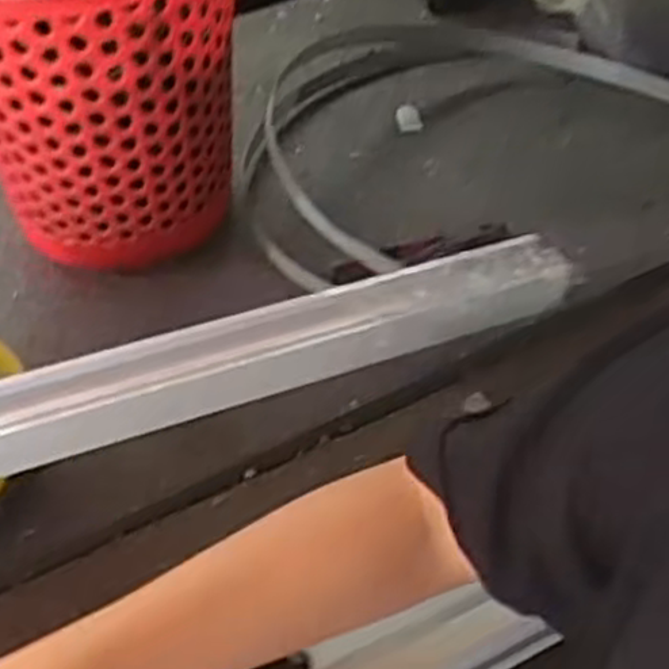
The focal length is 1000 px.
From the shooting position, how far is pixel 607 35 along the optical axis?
92.9cm

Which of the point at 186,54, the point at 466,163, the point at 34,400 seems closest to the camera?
the point at 34,400

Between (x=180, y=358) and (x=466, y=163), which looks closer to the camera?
(x=180, y=358)

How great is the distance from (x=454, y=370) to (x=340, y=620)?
27.5 centimetres

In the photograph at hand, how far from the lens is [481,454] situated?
16.10 inches

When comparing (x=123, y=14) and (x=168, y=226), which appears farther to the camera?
(x=168, y=226)

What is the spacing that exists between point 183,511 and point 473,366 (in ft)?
0.747

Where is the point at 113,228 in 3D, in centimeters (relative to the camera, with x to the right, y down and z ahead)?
(-16.9, -8.1, 76.0)

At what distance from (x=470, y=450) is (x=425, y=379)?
0.284 metres

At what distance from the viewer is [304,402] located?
66.6 centimetres

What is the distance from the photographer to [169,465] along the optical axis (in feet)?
2.119

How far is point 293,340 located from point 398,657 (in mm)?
205

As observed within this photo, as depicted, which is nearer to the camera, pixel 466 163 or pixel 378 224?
pixel 378 224

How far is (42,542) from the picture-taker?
61.1 cm

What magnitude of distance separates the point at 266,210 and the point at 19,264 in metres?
0.207

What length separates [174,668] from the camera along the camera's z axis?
43.7 cm

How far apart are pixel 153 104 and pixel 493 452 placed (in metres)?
0.405

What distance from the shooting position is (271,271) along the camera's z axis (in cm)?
80.4

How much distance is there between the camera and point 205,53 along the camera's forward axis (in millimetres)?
705

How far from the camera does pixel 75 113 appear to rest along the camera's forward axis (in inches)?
27.10

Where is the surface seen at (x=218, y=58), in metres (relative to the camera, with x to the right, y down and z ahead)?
(-0.084, -0.199, 0.734)

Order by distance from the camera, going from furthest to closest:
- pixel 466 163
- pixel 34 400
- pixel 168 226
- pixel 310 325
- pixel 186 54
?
1. pixel 466 163
2. pixel 168 226
3. pixel 186 54
4. pixel 310 325
5. pixel 34 400

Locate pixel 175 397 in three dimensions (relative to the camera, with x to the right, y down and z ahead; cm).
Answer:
(-9.4, 3.7, 58.6)
